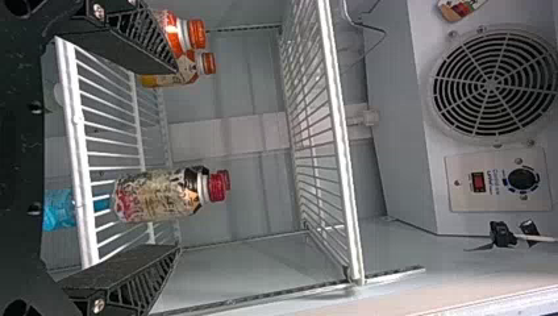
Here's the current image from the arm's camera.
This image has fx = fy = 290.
[request] How far is the spot at (245, 260) from the spot at (380, 202)? [cm] Answer in a sentence.
[reply] In the real scene, the spot at (245, 260) and the spot at (380, 202) are separated by 36.7 centimeters, point to point.
[request] How far is the spot at (502, 145) from the spot at (475, 210)? [cm] Answer in a sentence.
[reply] In the real scene, the spot at (502, 145) and the spot at (475, 210) are separated by 11.0 centimeters, point to point.
[request] How far is the spot at (150, 166) from the spot at (28, 166)? [cm] Answer in a sentence.
[reply] In the real scene, the spot at (150, 166) and the spot at (28, 166) are separated by 55.8 centimeters, point to point.
[request] So how far away from us is the spot at (245, 260) in this picture? [cm] Answer in a sentence.
[reply] Looking through the camera, the spot at (245, 260) is about 50.4 centimeters away.
[request] How far back from the lens is the spot at (28, 166)? [cm] Answer in a sentence.
[reply] The distance from the camera to the spot at (28, 166) is 7.9 centimeters.
[request] depth from camera for the spot at (380, 202)
[cm] Answer in a sentence.
[reply] The z-distance from the camera to the spot at (380, 202) is 69.5 centimeters.
